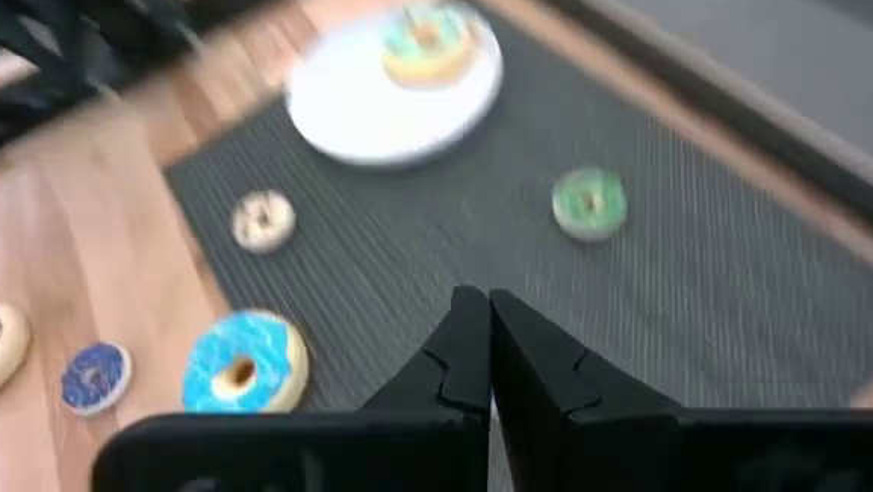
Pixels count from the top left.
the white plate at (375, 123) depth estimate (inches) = 17.2
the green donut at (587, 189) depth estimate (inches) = 13.9
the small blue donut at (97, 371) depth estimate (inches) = 13.6
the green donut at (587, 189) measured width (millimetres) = 50
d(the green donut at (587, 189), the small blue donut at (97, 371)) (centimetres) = 37.1
